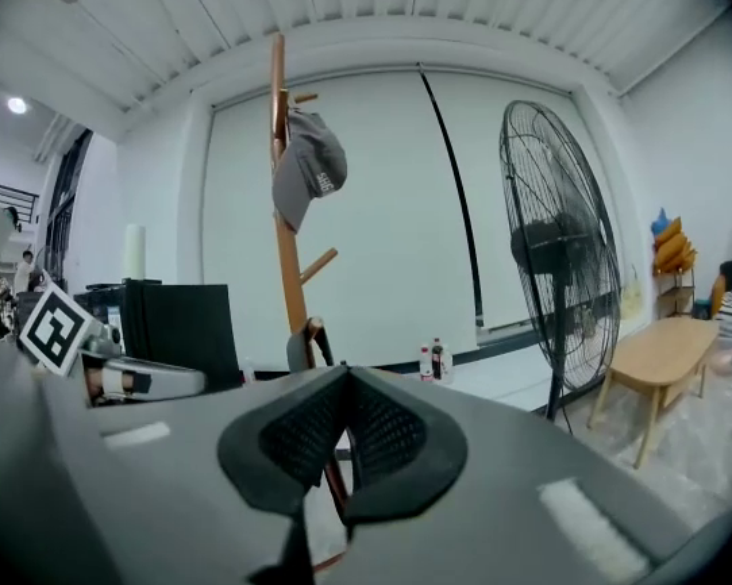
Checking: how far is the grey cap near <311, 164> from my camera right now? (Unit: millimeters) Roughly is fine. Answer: Around 304 mm.
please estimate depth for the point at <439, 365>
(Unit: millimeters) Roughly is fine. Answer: Around 1077 mm.
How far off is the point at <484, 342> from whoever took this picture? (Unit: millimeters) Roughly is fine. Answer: Around 1228 mm.
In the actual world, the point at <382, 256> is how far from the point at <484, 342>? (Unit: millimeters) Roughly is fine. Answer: Around 860 mm.
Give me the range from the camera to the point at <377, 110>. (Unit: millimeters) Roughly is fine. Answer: Around 1070 mm.
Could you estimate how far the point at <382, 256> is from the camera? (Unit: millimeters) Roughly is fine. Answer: Around 1123 mm.
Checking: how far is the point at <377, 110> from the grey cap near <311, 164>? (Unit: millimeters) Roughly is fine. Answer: Around 1279 mm.
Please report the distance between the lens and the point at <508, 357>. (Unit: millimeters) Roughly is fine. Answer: Around 1202 mm.
